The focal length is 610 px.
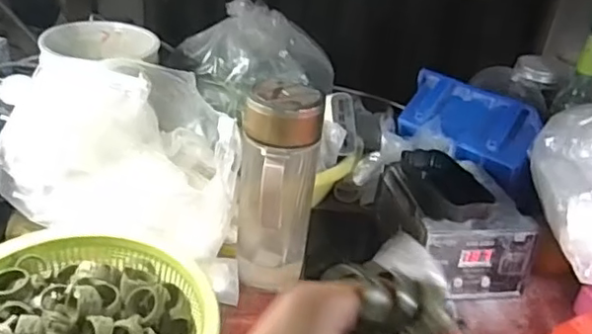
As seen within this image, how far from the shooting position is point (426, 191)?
56.2cm

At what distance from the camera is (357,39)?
136.3 cm

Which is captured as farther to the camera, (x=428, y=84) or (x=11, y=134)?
(x=428, y=84)

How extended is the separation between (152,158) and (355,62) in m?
0.91

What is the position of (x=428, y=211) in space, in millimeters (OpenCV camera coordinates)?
(122, 41, 560)

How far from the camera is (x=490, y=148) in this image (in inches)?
25.93

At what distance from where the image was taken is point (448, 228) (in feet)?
1.79

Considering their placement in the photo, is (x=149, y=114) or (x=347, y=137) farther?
(x=347, y=137)

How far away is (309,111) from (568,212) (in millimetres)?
242

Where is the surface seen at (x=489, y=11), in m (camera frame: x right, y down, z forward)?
(0.426, -0.342, 1.335)

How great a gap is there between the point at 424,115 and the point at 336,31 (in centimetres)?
71.1

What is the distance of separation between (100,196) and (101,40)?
20.6 cm

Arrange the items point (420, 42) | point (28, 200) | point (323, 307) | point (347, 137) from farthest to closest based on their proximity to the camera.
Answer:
point (420, 42) > point (347, 137) > point (28, 200) > point (323, 307)

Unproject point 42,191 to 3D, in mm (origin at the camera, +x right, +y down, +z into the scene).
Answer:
(-234, 22, 562)

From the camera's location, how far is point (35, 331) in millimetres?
398

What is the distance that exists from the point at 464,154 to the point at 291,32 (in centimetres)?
23.9

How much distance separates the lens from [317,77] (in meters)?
0.69

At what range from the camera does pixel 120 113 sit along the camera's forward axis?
509 millimetres

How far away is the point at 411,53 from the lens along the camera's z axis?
1379 millimetres

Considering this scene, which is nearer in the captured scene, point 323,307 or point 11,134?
point 323,307

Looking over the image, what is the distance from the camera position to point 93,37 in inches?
26.05

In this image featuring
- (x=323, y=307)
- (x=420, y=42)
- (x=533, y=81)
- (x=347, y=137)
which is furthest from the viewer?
(x=420, y=42)

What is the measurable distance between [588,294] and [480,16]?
0.90 meters
